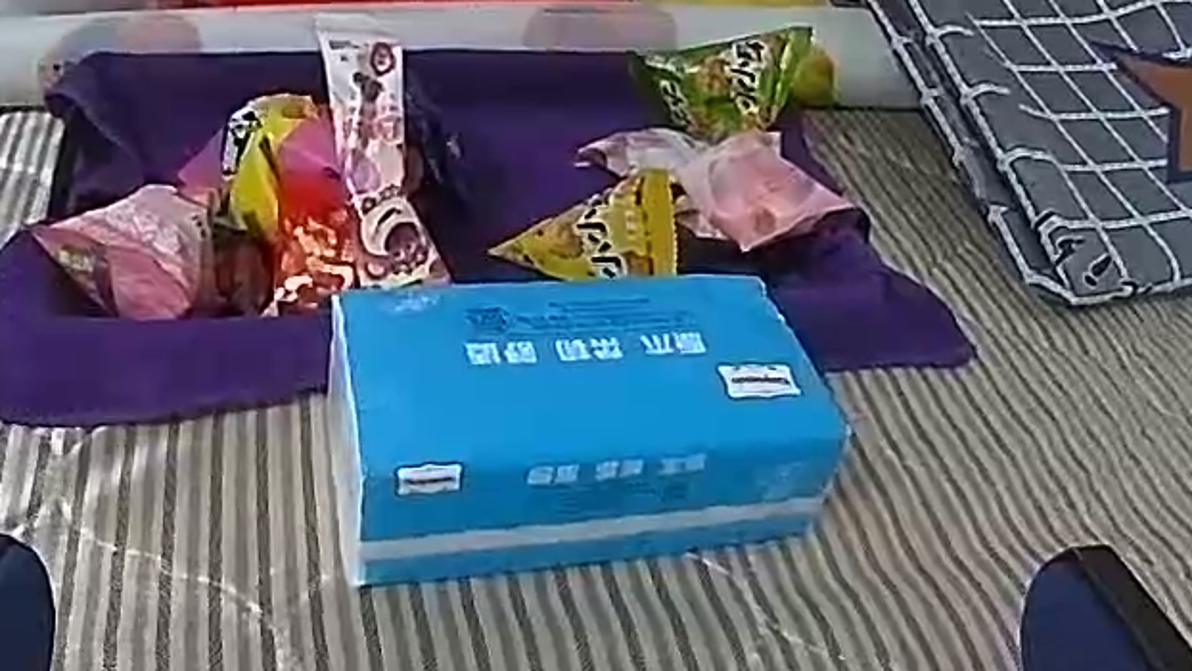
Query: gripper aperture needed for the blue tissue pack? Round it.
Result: Best guess: 9 centimetres.
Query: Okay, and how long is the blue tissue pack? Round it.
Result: close to 16 centimetres
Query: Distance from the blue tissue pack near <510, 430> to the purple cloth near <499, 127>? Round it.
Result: About 26 centimetres apart.
